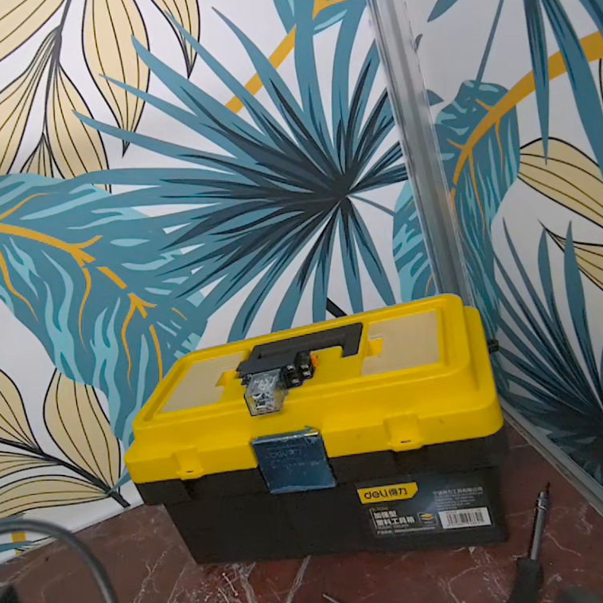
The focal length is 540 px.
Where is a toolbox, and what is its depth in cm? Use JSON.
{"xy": [316, 433], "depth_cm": 46.1}
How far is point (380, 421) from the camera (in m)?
0.445
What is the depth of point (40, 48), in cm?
60.9
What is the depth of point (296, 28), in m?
0.638
